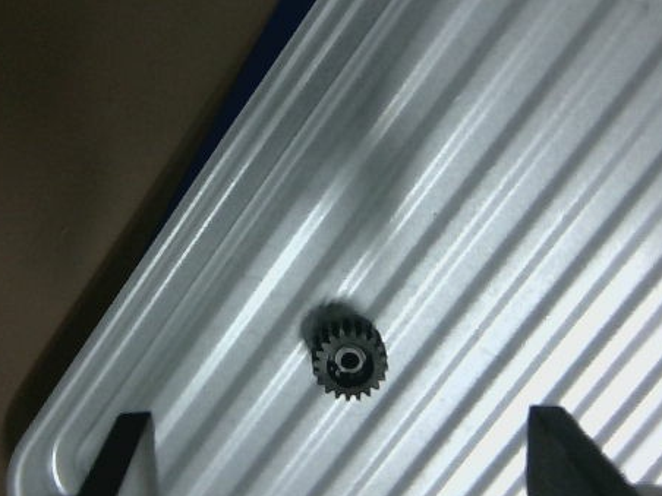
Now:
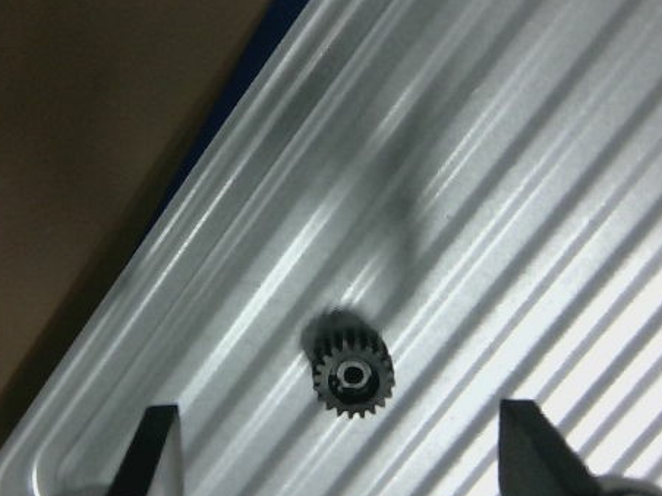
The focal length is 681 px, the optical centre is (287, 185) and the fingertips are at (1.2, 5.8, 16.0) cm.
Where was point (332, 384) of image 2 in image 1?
[331, 369]
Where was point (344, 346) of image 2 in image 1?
[341, 334]
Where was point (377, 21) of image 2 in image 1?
[366, 35]
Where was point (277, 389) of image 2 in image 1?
[279, 376]
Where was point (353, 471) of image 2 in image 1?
[351, 451]
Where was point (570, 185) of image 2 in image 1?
[545, 183]
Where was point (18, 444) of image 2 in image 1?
[38, 431]
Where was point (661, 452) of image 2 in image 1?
[636, 428]
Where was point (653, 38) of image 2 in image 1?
[618, 48]
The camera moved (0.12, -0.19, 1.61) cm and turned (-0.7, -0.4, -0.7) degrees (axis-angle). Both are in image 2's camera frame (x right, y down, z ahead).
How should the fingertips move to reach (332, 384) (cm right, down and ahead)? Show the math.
In image 1: (331, 369)
Lens distortion: small
Without the rotation = (331, 369) rotated by (0.7, 0.4, 0.7) degrees = (333, 361)
Parallax in y = 361 - 384 = -23 px
Pixels from centre = 361 - 185 = 176 px
Depth = (focal length * move down - pixels from centre * move ahead) / parallax = (681 * (-0.19) - 176 * 1.61) / (-23) = (-129.39 - 283.36) / (-23) = -412.75 / (-23) = 17.9 cm
Right of the camera = (x - centre x) * depth / focal length = (332 - 287) * 17.9 / 681 = 1.2 cm
Down from the camera = (y - centre y) * depth / focal length = (384 - 185) * 17.9 / 681 = 5.2 cm
From the fingertips = (right, down, depth) - fingertips = (1.2, 5.2, 17.9) - (1.2, 5.8, 16.0) = (0.0, -0.6, 1.9) cm
Between the fingers? no
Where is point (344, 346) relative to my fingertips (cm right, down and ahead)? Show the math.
In image 1: (341, 334)
Lens distortion: small
Without the rotation = (341, 334) rotated by (0.7, 0.4, 0.7) degrees = (344, 326)
Parallax in y = 326 - 346 = -20 px
Pixels from centre = 326 - 185 = 141 px
Depth = (focal length * move down - pixels from centre * move ahead) / parallax = (681 * (-0.19) - 141 * 1.61) / (-20) = (-129.39 - 227.01) / (-20) = -356.4 / (-20) = 17.8 cm
Right of the camera = (x - centre x) * depth / focal length = (344 - 287) * 17.8 / 681 = 1.5 cm
Down from the camera = (y - centre y) * depth / focal length = (346 - 185) * 17.8 / 681 = 4.2 cm
From the fingertips = (right, down, depth) - fingertips = (1.5, 4.2, 17.8) - (1.2, 5.8, 16.0) = (0.3, -1.6, 1.8) cm
Between the fingers? no
